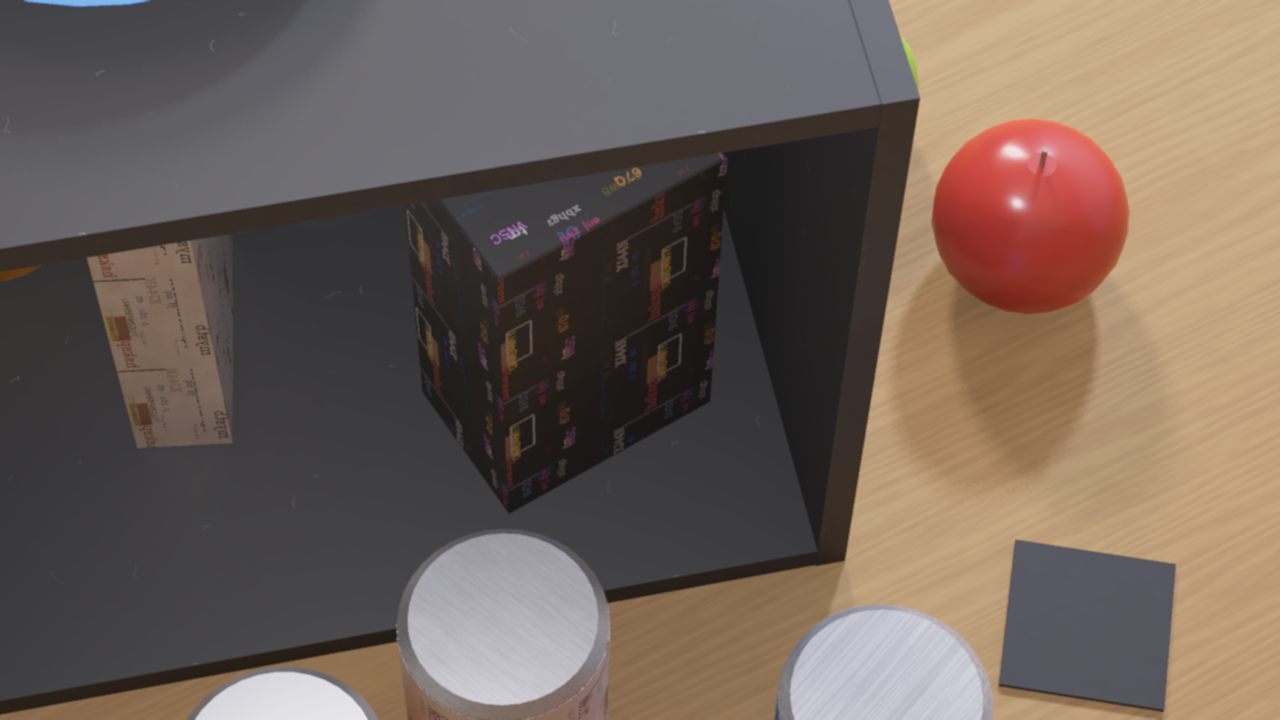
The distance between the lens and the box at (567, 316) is 105.5 centimetres.
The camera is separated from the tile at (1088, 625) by 114.0 centimetres.
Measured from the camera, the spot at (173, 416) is 114.4 centimetres away.
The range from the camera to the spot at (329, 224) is 122.1 centimetres.
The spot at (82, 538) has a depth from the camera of 114.3 centimetres.
